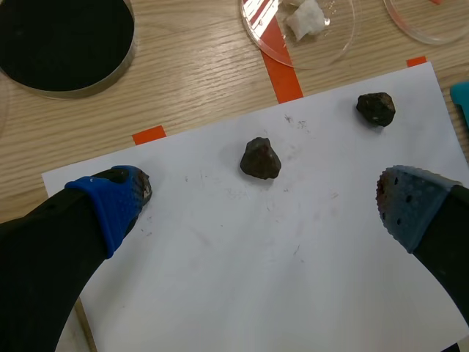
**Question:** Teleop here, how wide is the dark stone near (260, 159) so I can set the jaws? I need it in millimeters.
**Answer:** 25 millimeters

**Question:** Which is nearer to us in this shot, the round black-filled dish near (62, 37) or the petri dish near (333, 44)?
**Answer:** The round black-filled dish

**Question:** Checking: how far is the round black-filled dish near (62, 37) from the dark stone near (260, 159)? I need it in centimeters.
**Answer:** 14.5 centimeters

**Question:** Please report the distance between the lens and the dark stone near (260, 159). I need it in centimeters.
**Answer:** 17.9 centimeters

